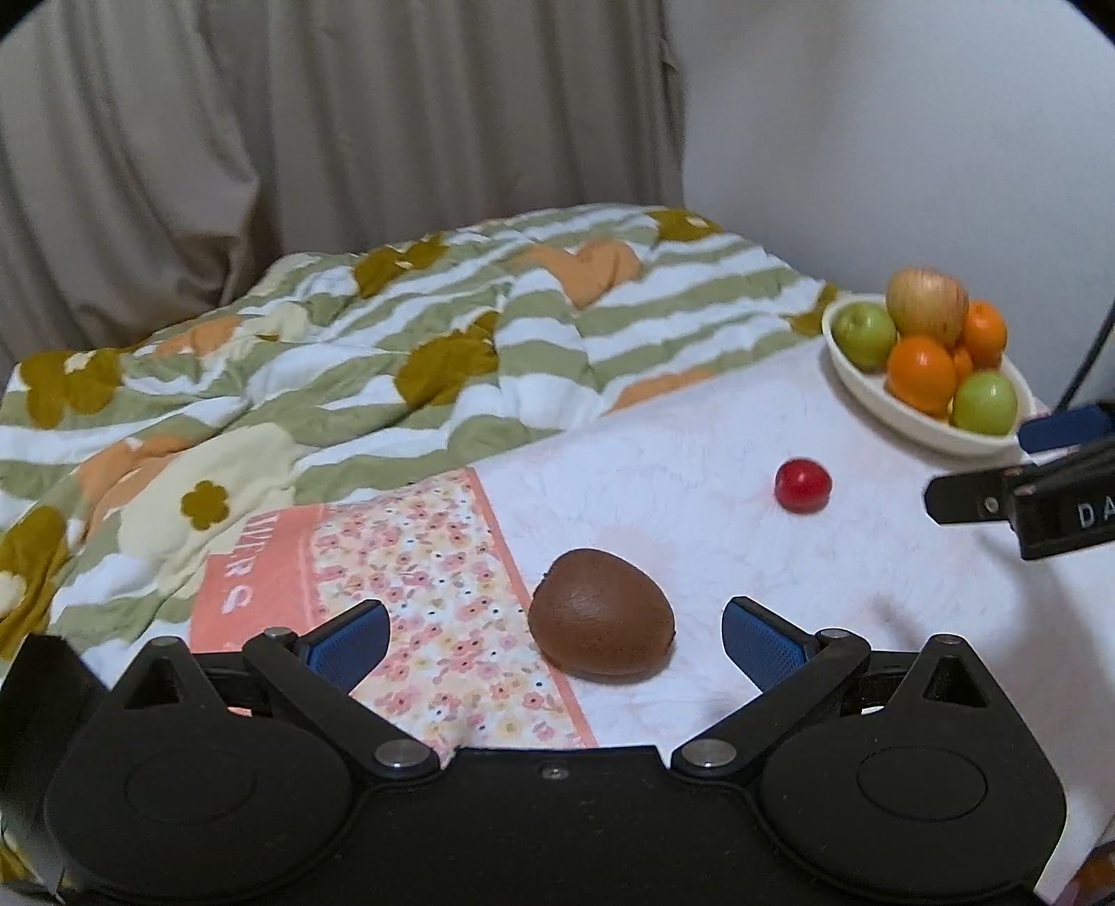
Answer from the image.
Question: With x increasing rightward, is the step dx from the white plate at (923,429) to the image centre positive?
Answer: no

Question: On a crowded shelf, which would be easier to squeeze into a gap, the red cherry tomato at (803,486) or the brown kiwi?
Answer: the red cherry tomato

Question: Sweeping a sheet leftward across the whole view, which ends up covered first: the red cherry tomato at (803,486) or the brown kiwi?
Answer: the red cherry tomato

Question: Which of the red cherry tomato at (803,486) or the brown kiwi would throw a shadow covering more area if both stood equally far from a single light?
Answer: the brown kiwi

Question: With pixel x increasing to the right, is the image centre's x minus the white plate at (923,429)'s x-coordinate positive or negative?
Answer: negative

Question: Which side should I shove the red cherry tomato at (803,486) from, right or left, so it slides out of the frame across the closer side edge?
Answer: left

